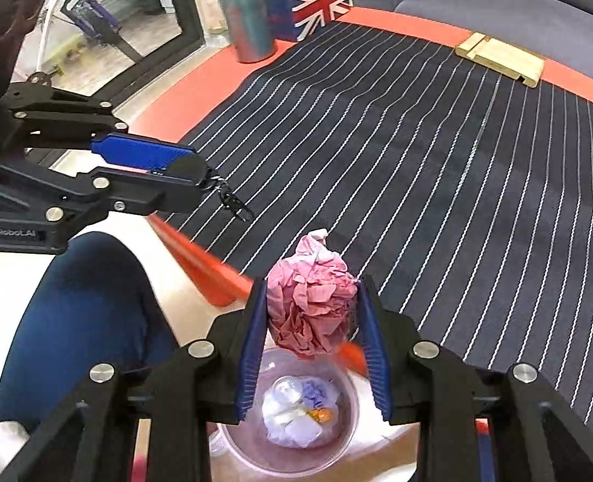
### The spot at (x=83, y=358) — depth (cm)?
25.3 centimetres

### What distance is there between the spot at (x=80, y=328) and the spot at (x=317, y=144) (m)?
0.298 metres

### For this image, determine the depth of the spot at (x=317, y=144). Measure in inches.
12.8 inches

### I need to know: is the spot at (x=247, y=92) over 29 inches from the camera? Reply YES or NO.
NO

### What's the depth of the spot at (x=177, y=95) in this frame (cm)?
42.7 centimetres

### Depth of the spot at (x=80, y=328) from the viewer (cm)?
26.3 centimetres

